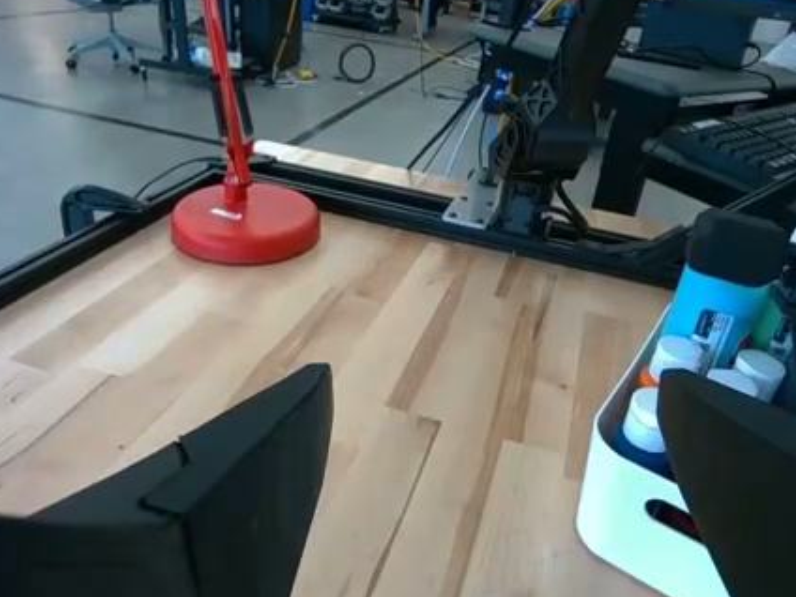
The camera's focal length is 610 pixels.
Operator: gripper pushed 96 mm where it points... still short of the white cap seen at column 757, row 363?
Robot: Yes
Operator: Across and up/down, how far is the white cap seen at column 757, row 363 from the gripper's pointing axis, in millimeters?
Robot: Right 164 mm; down 100 mm
